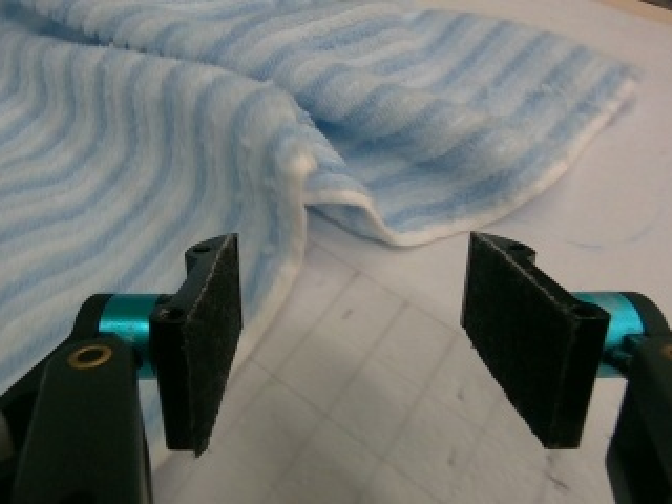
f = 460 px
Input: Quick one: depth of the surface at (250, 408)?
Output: 13.1 cm.
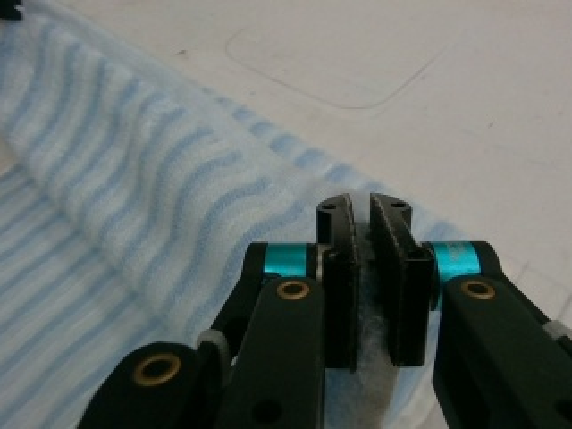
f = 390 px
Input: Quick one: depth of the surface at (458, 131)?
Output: 20.9 cm.
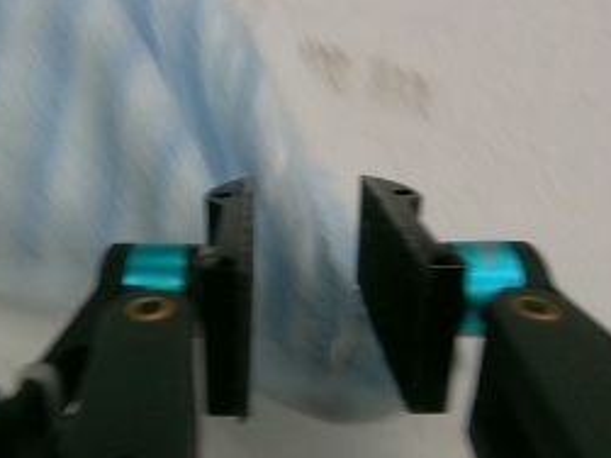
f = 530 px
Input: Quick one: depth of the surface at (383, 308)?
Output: 9.0 cm.
